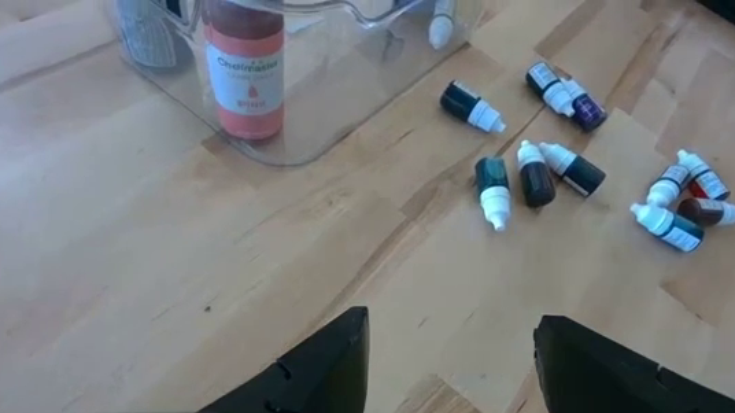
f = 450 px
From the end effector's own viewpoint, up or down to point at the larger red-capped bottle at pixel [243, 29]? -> up
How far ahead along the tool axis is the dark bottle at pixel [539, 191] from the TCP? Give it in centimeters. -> 17.7 cm
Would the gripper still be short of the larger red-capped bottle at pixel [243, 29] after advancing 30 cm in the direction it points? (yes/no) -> no
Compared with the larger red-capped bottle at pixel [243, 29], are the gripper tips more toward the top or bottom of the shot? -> bottom
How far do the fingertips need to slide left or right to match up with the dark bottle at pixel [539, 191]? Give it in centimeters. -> right by 6.6 cm
